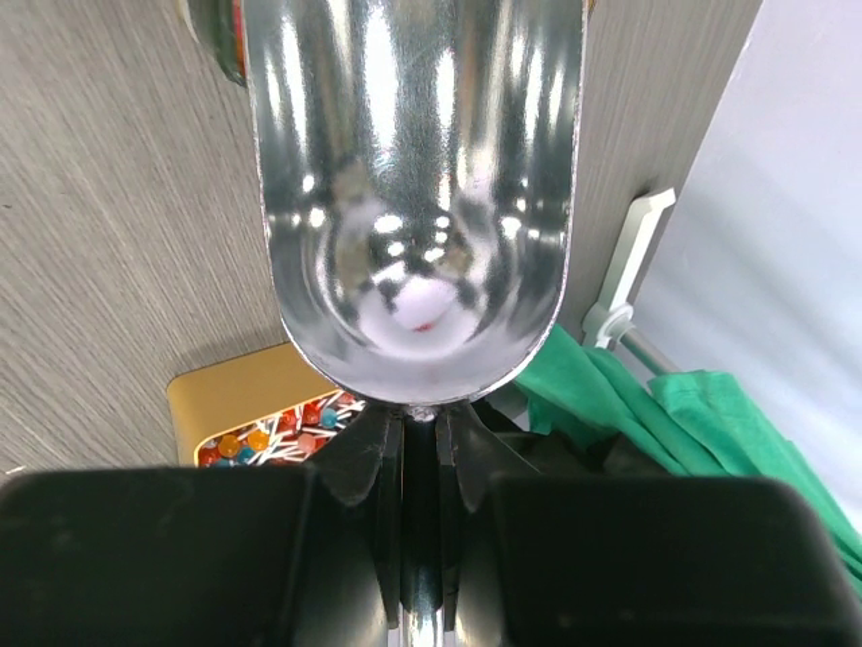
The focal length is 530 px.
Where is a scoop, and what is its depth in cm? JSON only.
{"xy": [418, 120], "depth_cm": 9.3}
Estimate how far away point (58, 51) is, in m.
0.181
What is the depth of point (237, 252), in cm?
27.8
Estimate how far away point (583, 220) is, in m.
0.474
